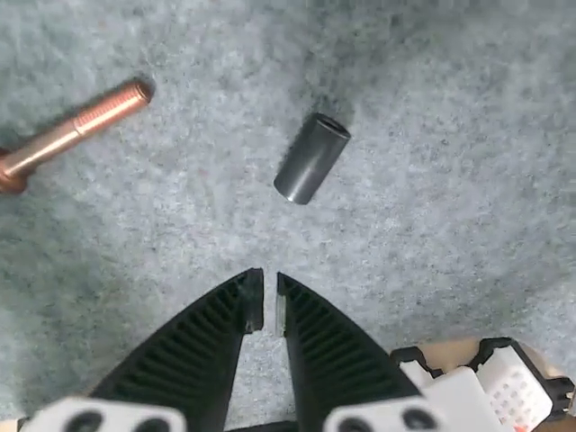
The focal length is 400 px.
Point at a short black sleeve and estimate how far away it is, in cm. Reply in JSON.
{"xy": [310, 157], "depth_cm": 16.0}
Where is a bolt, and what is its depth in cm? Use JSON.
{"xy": [67, 135], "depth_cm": 15.6}
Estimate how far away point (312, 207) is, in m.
0.187
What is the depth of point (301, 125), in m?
0.168
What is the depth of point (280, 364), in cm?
23.7
